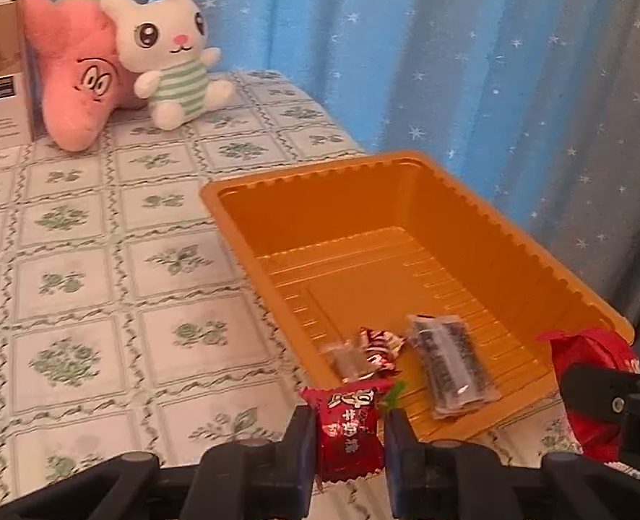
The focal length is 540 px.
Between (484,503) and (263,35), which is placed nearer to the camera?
(484,503)

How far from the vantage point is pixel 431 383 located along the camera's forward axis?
34.3cm

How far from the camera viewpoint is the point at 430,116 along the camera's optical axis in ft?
3.162

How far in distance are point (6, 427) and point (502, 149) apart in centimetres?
103.6

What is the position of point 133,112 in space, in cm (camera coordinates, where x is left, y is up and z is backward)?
(25.0, 19.8, -67.3)

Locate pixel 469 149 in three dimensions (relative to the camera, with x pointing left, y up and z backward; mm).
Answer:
(-300, 228, -1052)

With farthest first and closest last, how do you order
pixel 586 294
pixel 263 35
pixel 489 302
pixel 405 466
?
pixel 263 35 > pixel 489 302 > pixel 586 294 > pixel 405 466

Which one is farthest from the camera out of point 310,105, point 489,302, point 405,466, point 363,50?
point 363,50

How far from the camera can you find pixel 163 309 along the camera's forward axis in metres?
0.392

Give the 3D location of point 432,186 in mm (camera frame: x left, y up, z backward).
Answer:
(-99, 66, -471)

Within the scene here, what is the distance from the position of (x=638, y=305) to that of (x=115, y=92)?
1.277 m

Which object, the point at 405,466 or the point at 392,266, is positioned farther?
the point at 392,266

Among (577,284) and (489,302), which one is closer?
(577,284)

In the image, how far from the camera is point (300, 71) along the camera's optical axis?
0.905 m

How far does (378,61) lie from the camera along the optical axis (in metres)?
0.918

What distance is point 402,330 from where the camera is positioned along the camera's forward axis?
39.8cm

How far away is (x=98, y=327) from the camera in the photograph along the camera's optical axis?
37.0 cm

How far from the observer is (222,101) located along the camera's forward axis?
0.644 metres

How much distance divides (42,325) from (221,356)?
14.2 cm

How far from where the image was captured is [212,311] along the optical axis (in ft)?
1.299

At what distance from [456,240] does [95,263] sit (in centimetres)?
30.5

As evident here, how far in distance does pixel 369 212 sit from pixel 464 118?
57.0 cm

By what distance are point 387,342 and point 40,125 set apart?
0.522 metres
